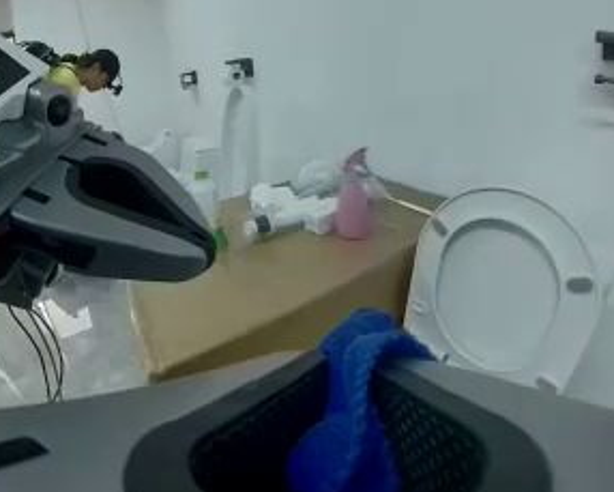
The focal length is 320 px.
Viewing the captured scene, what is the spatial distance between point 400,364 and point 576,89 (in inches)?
28.85

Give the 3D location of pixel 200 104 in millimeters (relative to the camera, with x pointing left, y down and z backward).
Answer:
(913, -1155, -2515)

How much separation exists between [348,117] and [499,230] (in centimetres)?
76.9

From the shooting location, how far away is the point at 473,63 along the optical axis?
0.650m

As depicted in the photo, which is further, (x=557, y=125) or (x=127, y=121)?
(x=127, y=121)

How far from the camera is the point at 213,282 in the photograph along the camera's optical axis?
0.666 m

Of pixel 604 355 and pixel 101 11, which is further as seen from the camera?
pixel 101 11

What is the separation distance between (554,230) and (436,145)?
1.651 feet

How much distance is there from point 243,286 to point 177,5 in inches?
119.54

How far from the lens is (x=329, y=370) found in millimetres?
104

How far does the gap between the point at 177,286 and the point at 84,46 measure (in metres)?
3.645

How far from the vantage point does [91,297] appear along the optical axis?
1.741 metres

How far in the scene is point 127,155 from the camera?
0.194 m

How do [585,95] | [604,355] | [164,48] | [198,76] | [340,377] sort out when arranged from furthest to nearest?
[164,48] → [198,76] → [604,355] → [585,95] → [340,377]

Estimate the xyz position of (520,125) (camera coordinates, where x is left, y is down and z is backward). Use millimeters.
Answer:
(-493, -269, -618)

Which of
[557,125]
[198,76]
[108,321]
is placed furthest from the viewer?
[198,76]

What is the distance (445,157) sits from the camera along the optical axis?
32.78 inches

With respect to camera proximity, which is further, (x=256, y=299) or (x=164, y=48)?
(x=164, y=48)

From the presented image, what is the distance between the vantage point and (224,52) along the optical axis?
184.1cm

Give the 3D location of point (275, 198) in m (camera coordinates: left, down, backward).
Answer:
(0.092, -0.136, -0.943)

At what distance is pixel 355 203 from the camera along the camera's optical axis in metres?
0.739

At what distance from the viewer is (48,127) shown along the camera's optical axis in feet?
0.499

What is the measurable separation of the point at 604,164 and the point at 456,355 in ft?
1.716
